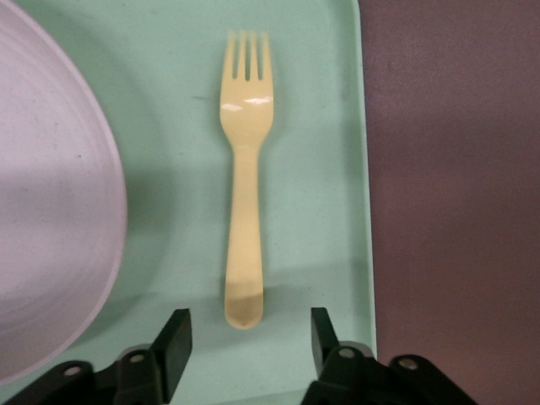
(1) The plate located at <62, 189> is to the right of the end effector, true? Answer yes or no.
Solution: no
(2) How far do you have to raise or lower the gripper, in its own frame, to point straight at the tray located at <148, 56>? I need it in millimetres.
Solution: The up/down offset of the tray located at <148, 56> from the tool axis, in the tool frame, is 131 millimetres up.
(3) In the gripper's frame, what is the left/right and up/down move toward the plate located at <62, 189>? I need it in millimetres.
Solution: You'd move 94 millimetres to the left and 67 millimetres up.
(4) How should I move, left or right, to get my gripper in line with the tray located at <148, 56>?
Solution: Left, that's it.
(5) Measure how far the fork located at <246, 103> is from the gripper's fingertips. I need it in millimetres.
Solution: My estimate: 108 millimetres.
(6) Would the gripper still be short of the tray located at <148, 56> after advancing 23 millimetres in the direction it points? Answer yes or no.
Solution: no
